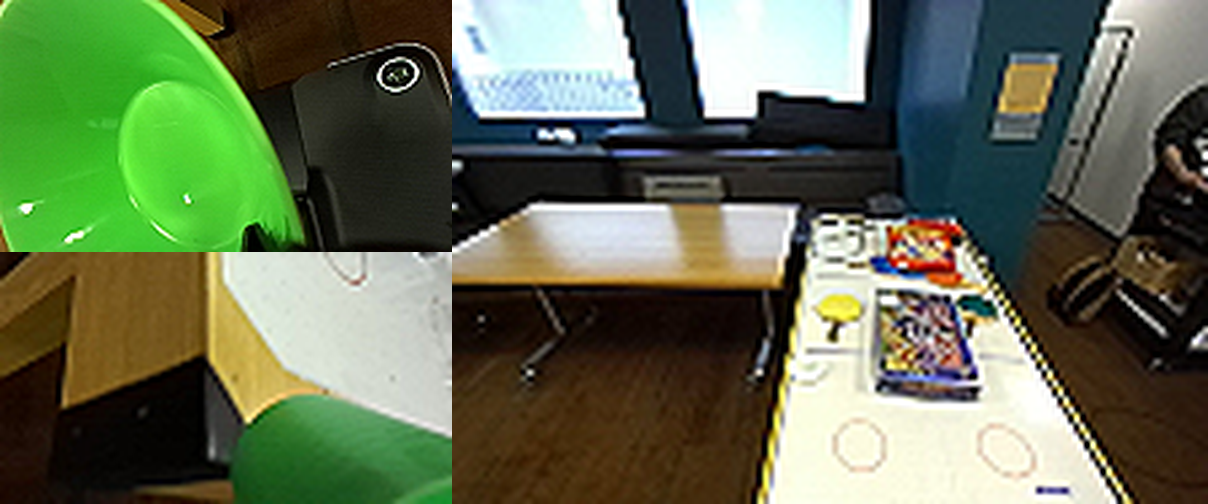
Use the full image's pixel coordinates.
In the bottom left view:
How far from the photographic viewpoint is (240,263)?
0.29m

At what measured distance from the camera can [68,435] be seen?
0.27 meters

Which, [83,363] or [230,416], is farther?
[83,363]

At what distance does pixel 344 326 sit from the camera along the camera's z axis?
39.7cm

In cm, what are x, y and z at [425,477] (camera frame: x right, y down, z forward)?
(4.1, 2.1, 9.5)

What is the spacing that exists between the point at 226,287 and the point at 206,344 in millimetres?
44

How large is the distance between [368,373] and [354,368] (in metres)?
0.03

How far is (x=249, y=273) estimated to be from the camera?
0.29 metres

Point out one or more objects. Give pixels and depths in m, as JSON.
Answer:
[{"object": "lime green bowl", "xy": [378, 492], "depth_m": 0.096}]

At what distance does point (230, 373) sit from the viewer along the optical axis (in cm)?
24.1

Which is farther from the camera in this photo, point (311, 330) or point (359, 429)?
point (311, 330)

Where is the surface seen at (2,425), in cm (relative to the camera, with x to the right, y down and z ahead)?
(-48.3, 10.3, 89.1)

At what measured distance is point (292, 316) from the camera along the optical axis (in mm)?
324

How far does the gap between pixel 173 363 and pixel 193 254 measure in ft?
0.23

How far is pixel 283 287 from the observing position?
1.065 ft

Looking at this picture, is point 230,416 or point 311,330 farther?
point 311,330

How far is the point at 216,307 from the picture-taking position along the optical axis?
0.24 metres

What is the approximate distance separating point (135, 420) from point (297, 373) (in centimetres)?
12.2
